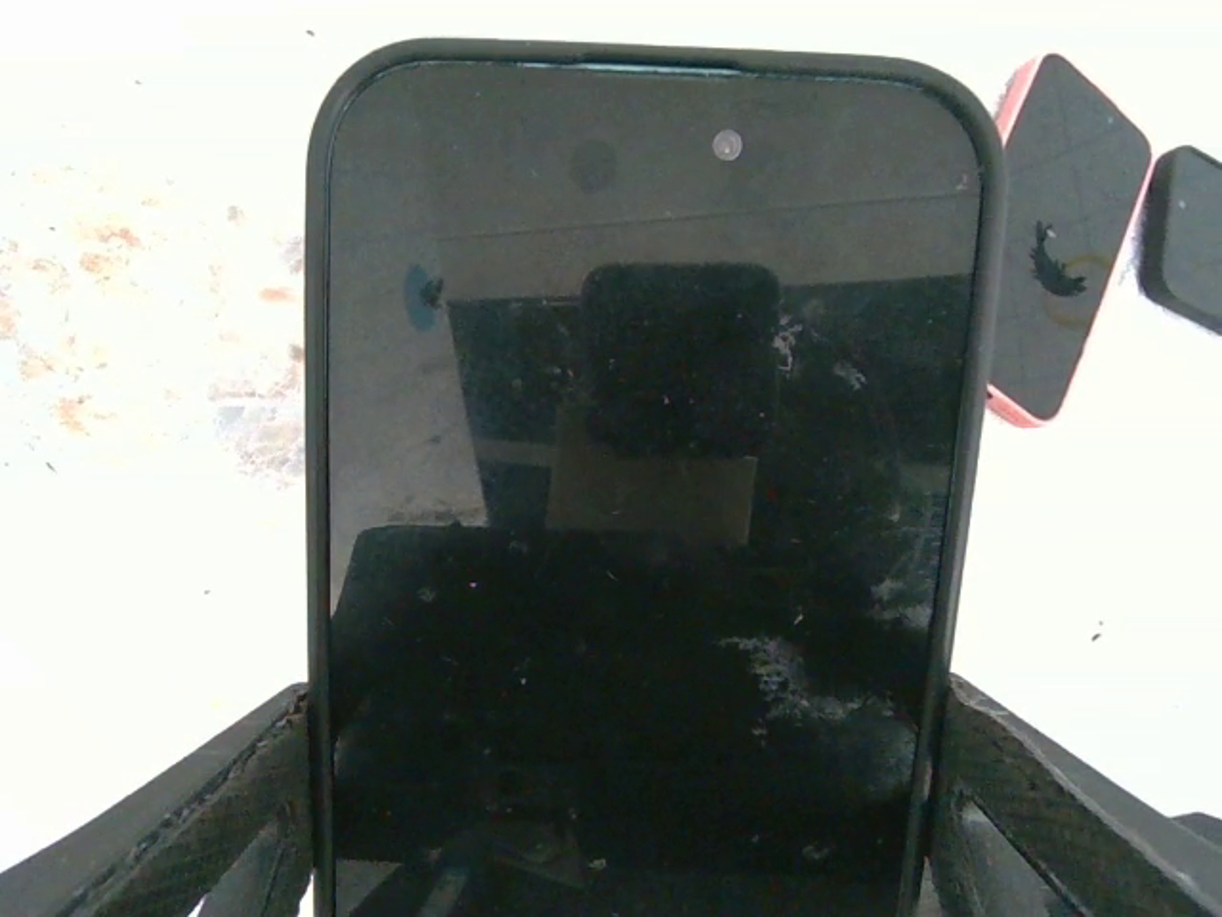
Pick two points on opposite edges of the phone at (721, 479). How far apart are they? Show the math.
True size: about 7.5 cm
Edges: (308, 479), (972, 479)
Size in pixels = 972 - 308 = 664 px
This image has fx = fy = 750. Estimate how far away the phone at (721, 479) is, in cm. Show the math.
Depth = focal length * true size / size in pixels = 750 * 7.5 / 664 = 8.5 cm
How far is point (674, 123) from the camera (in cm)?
8.0
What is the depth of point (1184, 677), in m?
0.32
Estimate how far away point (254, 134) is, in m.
0.20
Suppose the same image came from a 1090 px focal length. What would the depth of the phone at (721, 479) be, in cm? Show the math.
Depth = focal length * true size / size in pixels = 1090 * 7.5 / 664 = 12.3 cm
